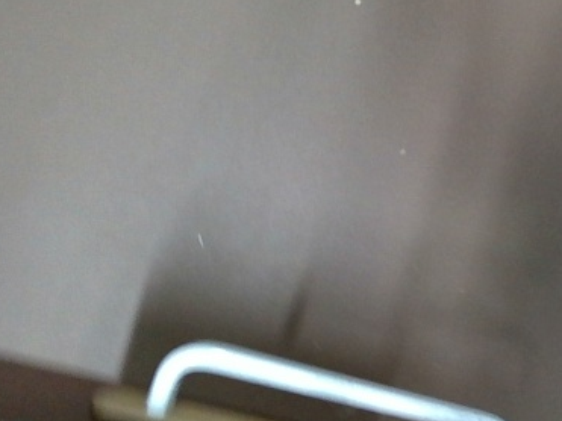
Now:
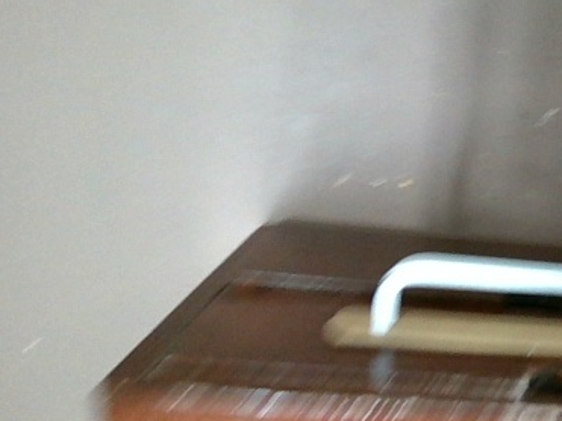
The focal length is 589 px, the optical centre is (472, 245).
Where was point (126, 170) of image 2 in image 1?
out of view
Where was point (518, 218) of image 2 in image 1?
out of view
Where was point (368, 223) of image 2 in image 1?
out of view
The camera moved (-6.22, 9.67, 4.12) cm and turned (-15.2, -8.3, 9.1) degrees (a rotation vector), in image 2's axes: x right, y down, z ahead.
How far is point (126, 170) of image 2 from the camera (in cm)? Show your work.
Same point in image 1: out of view, so can't triangulate
Estimated depth: about 38.3 cm
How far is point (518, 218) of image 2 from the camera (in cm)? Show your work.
Same point in image 1: out of view, so can't triangulate
Estimated depth: about 40.9 cm
